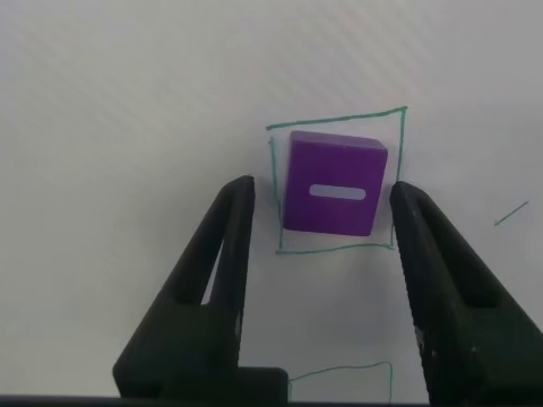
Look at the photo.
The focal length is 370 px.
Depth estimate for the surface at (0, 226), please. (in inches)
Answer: Roughly 5 in
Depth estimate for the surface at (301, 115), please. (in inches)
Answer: Roughly 5 in
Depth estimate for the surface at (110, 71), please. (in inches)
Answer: Roughly 5 in
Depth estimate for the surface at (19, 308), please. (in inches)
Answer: Roughly 6 in
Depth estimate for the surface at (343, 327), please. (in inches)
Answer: Roughly 6 in
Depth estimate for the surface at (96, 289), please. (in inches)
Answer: Roughly 6 in
